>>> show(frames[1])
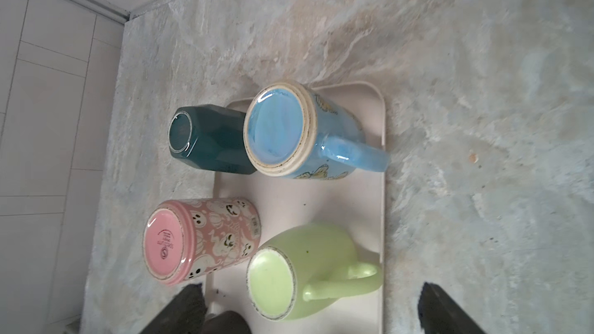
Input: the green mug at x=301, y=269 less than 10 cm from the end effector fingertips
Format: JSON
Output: {"estimate": false}
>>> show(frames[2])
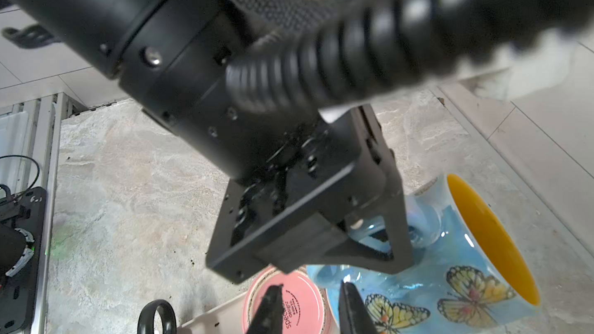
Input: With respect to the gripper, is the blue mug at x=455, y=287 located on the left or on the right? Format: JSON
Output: {"estimate": "right"}
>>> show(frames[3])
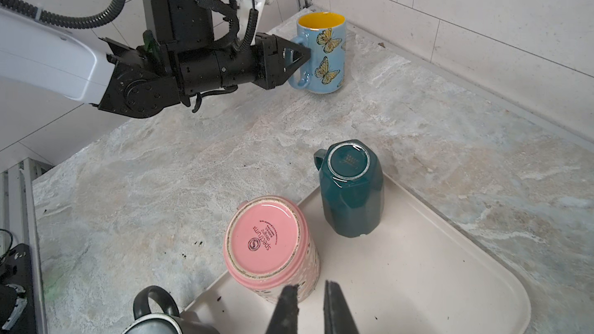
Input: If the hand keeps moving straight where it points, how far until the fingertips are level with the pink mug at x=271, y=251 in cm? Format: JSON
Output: {"estimate_cm": 13.2}
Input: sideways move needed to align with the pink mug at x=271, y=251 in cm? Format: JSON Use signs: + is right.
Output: {"right_cm": -3.4}
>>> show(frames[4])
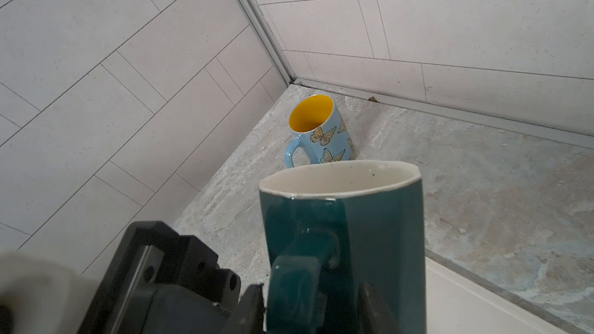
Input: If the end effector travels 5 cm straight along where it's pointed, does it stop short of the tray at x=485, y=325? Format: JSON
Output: {"estimate": true}
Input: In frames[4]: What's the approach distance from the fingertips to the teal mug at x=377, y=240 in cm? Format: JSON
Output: {"estimate_cm": 1.9}
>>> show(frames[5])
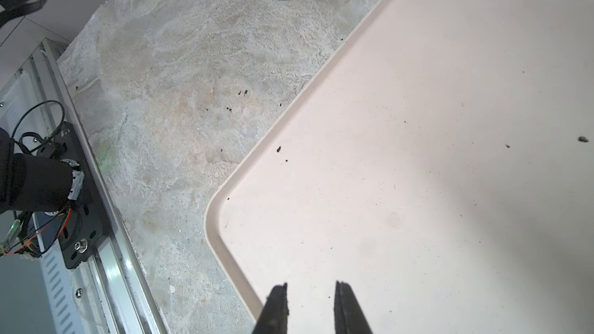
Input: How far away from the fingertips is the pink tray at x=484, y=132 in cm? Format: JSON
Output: {"estimate_cm": 19.8}
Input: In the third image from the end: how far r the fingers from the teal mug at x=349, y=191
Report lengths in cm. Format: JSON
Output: {"estimate_cm": 21.0}
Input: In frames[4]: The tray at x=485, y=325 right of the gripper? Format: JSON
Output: {"estimate": true}
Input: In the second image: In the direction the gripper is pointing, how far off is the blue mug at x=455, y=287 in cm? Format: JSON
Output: {"estimate_cm": 3.6}
